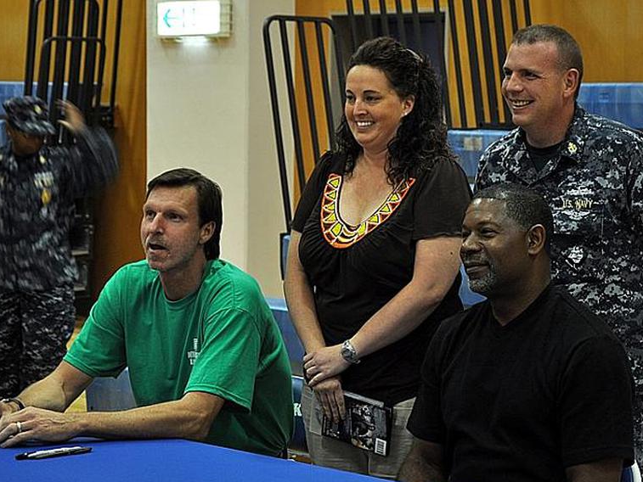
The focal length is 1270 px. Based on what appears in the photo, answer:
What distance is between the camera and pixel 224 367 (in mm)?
2638

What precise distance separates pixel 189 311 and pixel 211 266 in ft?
0.37

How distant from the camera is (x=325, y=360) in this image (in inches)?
111

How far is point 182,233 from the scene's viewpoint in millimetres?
2748

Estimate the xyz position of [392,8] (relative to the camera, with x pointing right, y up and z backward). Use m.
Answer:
(0.41, 1.34, -7.32)

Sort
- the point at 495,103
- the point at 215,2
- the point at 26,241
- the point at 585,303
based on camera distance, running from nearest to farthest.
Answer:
the point at 585,303, the point at 26,241, the point at 495,103, the point at 215,2

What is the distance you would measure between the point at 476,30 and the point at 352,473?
16.3 feet

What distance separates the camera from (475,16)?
22.6 ft

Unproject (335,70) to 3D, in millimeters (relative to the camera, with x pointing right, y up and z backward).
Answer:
(83, 1045, -7742)

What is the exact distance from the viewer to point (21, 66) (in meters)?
8.97

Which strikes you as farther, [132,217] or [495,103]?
[132,217]

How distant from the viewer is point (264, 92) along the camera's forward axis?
292 inches

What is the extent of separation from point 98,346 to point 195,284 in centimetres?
27

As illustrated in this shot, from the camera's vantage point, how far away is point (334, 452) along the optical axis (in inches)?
114

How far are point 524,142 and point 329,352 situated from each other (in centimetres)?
63

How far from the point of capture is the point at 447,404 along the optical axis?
2294mm

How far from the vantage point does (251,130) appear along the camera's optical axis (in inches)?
290

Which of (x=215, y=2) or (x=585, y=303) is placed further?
(x=215, y=2)

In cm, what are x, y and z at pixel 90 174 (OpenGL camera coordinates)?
(-82, 24, -454)

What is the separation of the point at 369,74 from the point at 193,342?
2.34 feet

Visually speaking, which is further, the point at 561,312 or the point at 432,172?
the point at 432,172

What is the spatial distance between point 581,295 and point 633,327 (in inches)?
5.2

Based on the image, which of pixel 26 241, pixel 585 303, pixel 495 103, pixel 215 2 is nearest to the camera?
pixel 585 303
